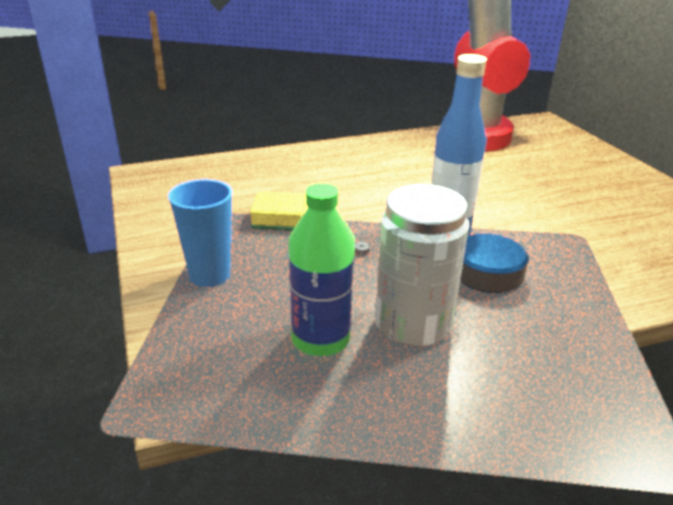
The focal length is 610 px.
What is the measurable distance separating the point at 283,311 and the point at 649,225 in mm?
528

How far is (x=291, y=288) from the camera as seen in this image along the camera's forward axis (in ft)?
1.958

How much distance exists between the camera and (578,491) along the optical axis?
1.258 meters

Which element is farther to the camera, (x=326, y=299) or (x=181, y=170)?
(x=181, y=170)

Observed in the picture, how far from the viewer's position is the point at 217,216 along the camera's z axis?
660mm

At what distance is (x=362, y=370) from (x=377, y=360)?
0.022 meters

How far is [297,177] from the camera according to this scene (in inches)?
37.95

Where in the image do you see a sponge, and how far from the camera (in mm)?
[277, 211], 813 mm

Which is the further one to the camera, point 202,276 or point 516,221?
point 516,221

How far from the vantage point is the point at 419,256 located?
1.867 feet

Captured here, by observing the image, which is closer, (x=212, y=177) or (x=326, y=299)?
(x=326, y=299)

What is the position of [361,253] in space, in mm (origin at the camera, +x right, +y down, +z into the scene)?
(31, 1, 776)

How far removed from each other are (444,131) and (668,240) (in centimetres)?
34.4

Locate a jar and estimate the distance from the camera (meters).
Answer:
[419, 263], 0.573 meters

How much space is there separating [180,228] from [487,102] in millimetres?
601

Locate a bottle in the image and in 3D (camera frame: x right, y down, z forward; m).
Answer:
[321, 274], at (-0.014, 0.021, 0.564)

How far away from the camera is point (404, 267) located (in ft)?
1.905

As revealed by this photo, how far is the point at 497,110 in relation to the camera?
104.7cm

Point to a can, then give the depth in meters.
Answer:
(493, 263), 0.704 meters

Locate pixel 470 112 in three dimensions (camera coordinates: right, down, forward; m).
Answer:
(0.155, -0.161, 0.717)

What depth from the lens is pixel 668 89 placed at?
0.963 metres
